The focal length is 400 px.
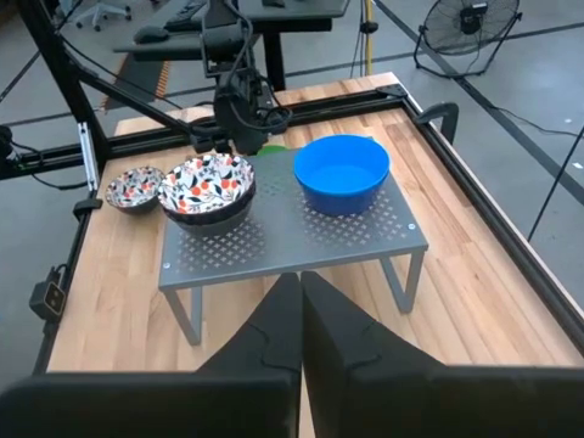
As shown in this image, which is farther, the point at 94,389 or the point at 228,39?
the point at 228,39

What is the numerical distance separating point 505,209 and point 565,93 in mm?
1175

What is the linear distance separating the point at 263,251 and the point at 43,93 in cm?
343.7

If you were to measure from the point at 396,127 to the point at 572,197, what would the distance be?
1.442 meters

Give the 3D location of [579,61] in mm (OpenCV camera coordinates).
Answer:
(1889, -1039, 2740)

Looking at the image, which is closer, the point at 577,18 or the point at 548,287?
the point at 548,287

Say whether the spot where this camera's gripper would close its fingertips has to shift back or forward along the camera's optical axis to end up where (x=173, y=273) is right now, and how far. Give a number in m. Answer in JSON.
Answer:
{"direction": "forward", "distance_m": 0.355}

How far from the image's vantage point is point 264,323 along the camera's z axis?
0.073 m

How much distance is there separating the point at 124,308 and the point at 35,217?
182.9 cm

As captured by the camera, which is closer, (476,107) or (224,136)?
(224,136)

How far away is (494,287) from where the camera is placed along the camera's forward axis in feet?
1.957

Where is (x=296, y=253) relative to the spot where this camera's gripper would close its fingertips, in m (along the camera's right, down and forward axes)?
(0.002, 0.022, 0.365)

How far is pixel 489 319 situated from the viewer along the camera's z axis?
0.561m

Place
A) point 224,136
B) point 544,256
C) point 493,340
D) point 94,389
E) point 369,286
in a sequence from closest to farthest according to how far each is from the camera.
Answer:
point 94,389 < point 493,340 < point 369,286 < point 224,136 < point 544,256

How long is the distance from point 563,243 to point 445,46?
156.8 centimetres

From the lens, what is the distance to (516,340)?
21.11 inches

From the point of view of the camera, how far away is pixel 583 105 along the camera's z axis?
2.378 m

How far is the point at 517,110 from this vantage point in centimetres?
240.5

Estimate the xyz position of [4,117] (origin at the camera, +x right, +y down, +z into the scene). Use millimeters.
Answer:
(-2192, -775, 2826)

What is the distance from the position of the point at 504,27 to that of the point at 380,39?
0.971m

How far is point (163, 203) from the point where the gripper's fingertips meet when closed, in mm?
376

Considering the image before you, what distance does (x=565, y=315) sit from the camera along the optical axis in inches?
21.30

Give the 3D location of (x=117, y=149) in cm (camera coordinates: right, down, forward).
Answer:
(-42.0, -16.8, 91.7)

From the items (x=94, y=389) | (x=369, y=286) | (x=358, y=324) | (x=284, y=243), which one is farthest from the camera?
(x=369, y=286)

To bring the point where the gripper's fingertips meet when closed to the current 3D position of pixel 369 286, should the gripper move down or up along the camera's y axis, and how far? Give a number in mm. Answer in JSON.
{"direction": "down", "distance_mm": 84}

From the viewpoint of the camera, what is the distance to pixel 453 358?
526mm

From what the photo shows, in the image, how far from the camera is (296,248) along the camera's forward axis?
479 millimetres
